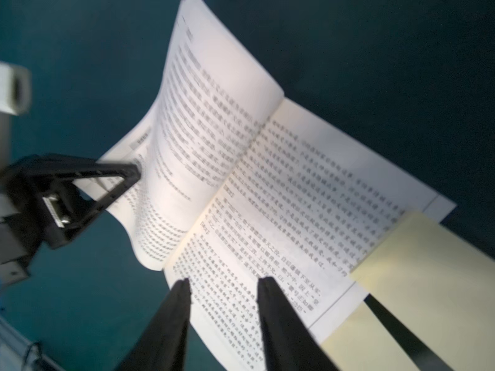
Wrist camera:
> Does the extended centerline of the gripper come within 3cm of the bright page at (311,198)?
nope
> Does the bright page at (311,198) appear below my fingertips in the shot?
Nope.
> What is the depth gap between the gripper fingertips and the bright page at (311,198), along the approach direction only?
Something like 68mm.
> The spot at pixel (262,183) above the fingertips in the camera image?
Yep.
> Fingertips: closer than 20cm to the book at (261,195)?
yep
